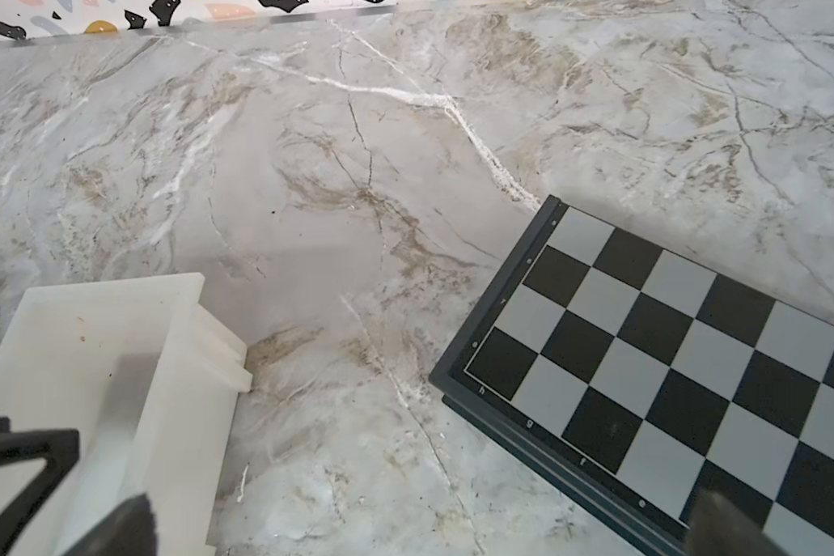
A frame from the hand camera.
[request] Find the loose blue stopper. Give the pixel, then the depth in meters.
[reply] not in the image
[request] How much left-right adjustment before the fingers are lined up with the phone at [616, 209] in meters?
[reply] phone not visible
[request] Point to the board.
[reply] [752, 390]
